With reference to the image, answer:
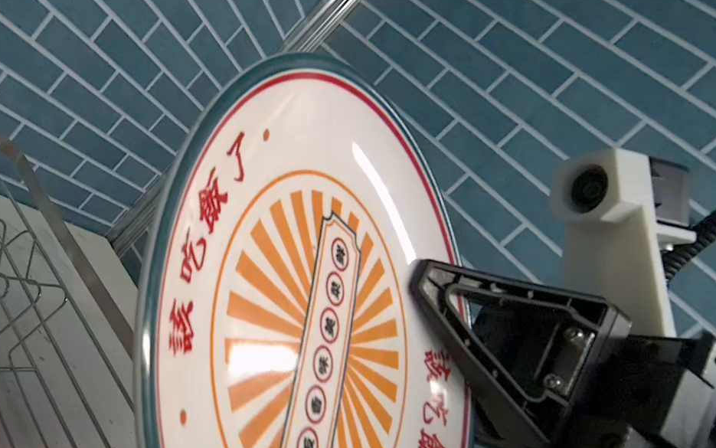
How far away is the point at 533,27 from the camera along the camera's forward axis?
829 millimetres

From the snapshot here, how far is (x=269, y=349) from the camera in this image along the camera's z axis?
0.14 metres

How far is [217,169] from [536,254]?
2.247 feet

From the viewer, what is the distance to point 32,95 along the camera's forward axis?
21.56 inches

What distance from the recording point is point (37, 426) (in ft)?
1.16

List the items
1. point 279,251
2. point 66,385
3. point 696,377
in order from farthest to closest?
point 66,385
point 696,377
point 279,251

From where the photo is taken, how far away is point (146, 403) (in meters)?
0.08

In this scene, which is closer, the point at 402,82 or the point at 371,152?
the point at 371,152

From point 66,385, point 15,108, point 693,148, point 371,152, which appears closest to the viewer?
point 371,152

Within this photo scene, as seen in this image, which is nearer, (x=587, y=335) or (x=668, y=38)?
(x=587, y=335)

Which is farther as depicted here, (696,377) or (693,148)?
(693,148)

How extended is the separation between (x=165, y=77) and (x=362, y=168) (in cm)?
60.7

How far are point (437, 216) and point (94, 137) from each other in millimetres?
606

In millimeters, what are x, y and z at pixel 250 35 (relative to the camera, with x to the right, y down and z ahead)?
(-167, -265, 786)

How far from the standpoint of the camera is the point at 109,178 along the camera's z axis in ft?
2.44

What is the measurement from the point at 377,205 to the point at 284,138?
0.185ft

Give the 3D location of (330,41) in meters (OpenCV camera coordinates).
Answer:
(-0.055, -0.273, 0.882)

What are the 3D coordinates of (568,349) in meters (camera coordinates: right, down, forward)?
(0.075, 0.046, 0.231)

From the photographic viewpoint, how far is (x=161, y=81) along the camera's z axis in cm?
70.1

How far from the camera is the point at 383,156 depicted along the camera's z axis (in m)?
0.20

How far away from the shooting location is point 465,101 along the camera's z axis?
2.690ft

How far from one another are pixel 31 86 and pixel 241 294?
573mm

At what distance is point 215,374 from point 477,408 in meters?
0.15
